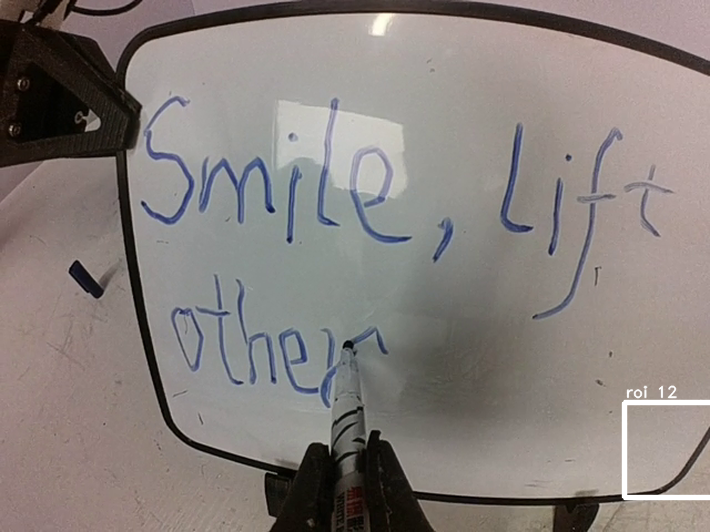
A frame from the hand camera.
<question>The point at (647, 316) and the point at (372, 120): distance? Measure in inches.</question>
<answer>about 5.0 in</answer>
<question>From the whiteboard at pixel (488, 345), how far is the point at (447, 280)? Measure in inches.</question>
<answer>about 1.2 in</answer>
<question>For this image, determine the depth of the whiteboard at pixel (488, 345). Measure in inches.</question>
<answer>about 5.2 in</answer>
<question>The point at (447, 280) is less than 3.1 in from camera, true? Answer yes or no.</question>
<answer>no</answer>
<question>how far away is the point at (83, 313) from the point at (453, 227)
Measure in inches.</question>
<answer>about 12.3 in</answer>
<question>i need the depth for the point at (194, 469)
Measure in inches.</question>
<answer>about 7.9 in</answer>
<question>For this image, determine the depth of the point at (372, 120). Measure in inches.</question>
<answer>about 4.6 in</answer>
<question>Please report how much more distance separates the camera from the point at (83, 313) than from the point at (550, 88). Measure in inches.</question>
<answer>about 7.0 in</answer>
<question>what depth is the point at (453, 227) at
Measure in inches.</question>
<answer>about 4.8 in</answer>
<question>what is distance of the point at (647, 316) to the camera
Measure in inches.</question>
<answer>about 4.5 in</answer>
